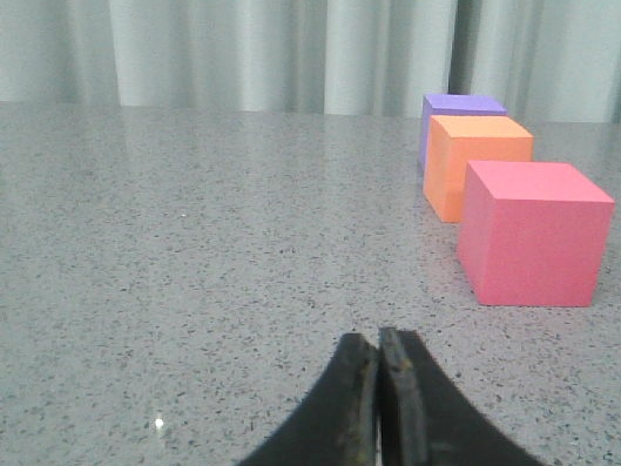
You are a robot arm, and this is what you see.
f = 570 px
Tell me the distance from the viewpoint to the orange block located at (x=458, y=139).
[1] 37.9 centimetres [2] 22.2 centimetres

1

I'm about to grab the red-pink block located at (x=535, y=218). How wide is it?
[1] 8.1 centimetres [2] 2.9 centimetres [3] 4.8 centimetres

1

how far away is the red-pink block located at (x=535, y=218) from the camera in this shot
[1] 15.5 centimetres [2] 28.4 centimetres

2

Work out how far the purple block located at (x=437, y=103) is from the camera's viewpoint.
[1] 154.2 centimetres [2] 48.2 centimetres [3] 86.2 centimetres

2

